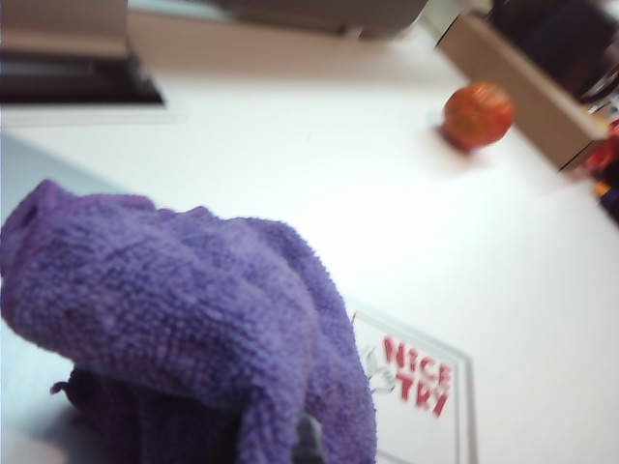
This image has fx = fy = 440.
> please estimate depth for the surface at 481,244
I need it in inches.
Approx. 17.4 in.
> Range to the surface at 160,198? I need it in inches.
Approx. 11.8 in.
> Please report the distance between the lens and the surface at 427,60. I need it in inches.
Approx. 29.0 in.
